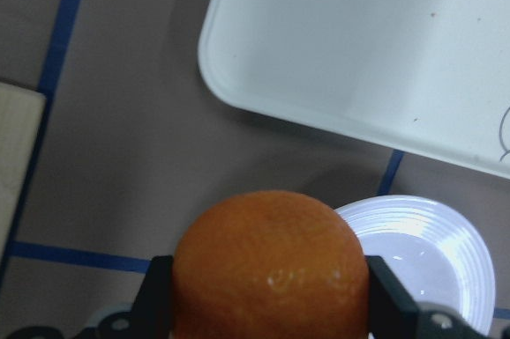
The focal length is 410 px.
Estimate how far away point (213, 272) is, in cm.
12.5
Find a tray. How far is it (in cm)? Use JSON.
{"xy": [356, 26], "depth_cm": 27.0}
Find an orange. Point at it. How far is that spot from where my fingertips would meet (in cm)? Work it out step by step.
Where the fingertips would meet: pixel (264, 275), depth ~ 16.0 cm
Orange: pixel (270, 266), depth ~ 12.1 cm
Forward = object depth - fingertip depth = 12.1 - 16.0 = -3.9 cm
Right of the fingertips ~ -0.1 cm
Down from the fingertips ~ -1.7 cm
Total distance = sqrt(forward**2 + right**2 + down**2) = sqrt((-3.9)**2 + (-0.1)**2 + (-1.7)**2) = 4.3 cm
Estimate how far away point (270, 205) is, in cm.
13.9
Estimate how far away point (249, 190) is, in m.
0.279
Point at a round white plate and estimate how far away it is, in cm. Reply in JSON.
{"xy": [427, 242], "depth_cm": 29.4}
